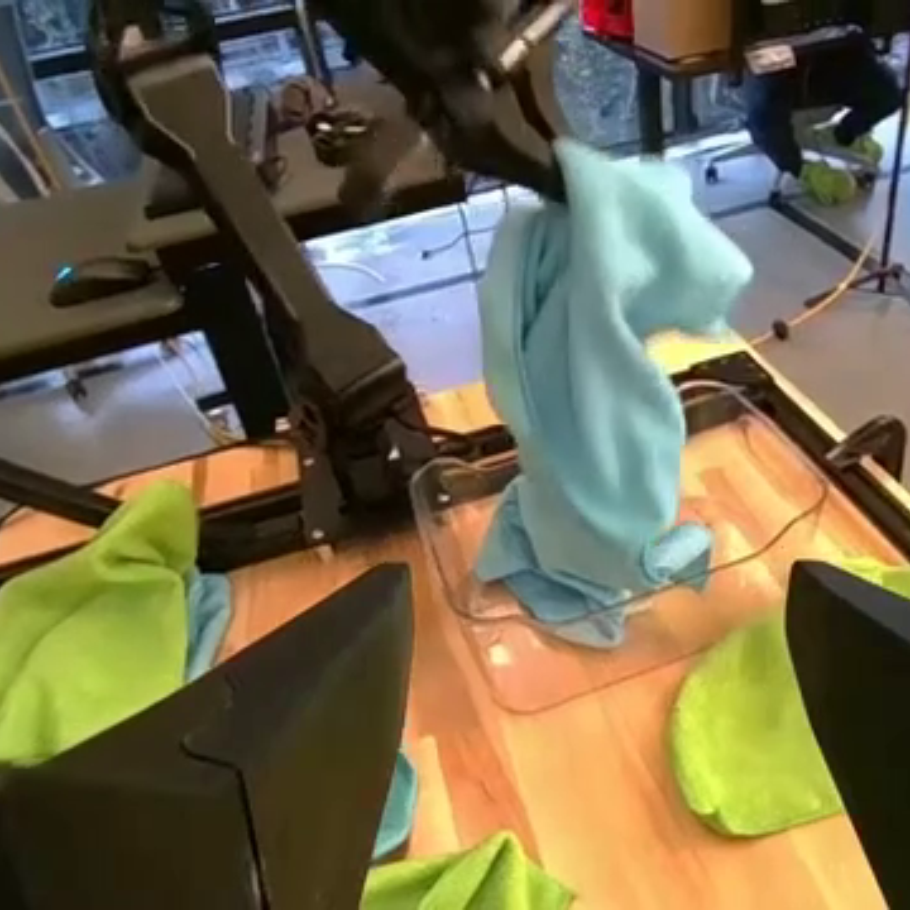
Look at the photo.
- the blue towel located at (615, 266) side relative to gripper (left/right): right
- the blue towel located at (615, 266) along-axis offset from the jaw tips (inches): 13.1
